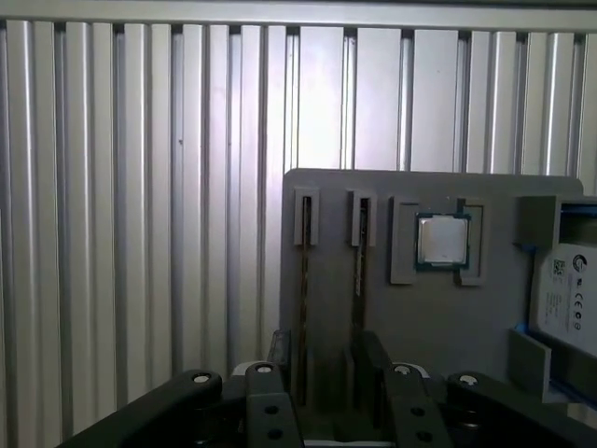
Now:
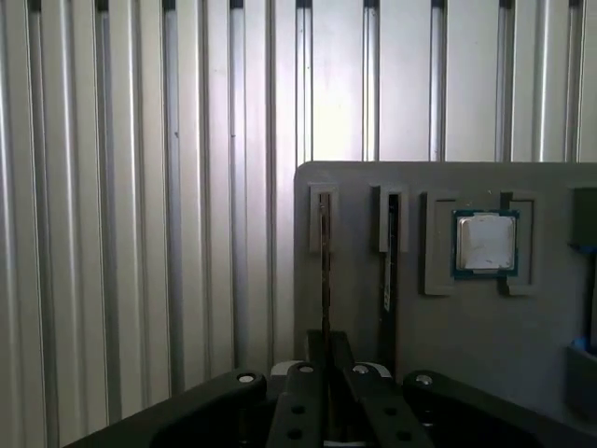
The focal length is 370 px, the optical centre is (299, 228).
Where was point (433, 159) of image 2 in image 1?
[400, 168]
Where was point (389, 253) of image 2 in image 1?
[360, 247]
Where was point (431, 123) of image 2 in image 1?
[400, 138]
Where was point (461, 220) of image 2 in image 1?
[422, 221]
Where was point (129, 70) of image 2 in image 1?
[140, 85]
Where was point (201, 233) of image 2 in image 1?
[201, 228]
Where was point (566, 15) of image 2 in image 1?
[514, 49]
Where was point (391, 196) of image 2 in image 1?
[362, 200]
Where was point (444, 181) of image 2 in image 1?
[409, 188]
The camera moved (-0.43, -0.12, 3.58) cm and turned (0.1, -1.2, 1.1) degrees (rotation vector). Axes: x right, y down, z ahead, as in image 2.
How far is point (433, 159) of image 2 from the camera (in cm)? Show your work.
Match in image 1: (400, 168)
Lens distortion: small
Without the rotation = (400, 168) rotated by (-0.1, 1.2, -1.1) degrees = (407, 166)
Parallax in x = 407 - 433 = -26 px
Pixels from centre = 407 - 299 = 108 px
Depth = (focal length × move right - pixels from centre × move ahead) / parallax = (370 × (-0.43) - 108 × 3.58) / (-26) = (-159.1 - 386.64) / (-26) = -545.74 / (-26) = 21.0 cm
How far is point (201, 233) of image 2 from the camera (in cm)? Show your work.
Match in image 1: (201, 228)
Lens distortion: small
Without the rotation = (201, 228) rotated by (-0.1, 1.2, -1.1) degrees = (209, 230)
Parallax in x = 209 - 201 = 8 px, too small to triangulate
Depth ≈ 22.0 cm
